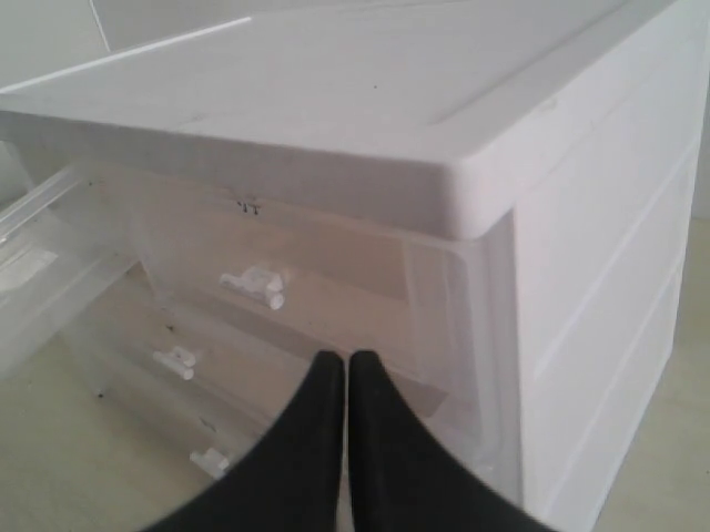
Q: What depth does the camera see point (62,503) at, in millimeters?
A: 334 millimeters
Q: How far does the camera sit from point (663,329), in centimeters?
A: 32.9 centimeters
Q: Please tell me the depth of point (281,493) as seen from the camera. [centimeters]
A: 6.6 centimeters
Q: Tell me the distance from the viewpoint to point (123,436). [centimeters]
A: 37.8 centimeters
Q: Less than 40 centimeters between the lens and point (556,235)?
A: Yes
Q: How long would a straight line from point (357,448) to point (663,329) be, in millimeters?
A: 304 millimeters
